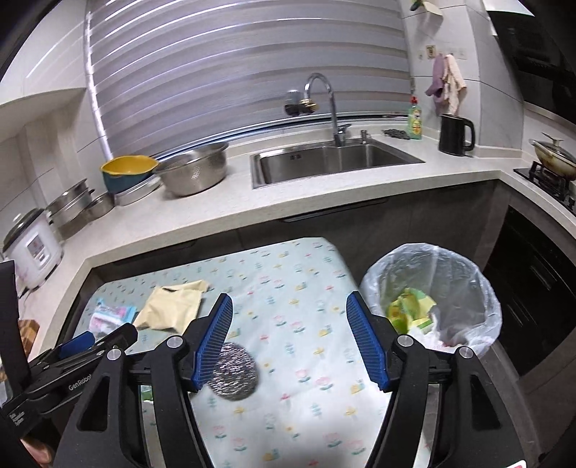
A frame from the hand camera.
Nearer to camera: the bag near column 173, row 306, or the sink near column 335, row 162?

The bag, by the look of it.

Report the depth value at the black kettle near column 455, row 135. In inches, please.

I'd estimate 24.9in.

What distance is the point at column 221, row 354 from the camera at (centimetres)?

It's about 24.2cm away.

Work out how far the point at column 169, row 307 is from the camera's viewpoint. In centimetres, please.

33.0cm, roughly.

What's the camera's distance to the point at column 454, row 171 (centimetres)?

It's about 54.5cm away.

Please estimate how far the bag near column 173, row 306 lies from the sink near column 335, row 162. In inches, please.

Around 33.8in.

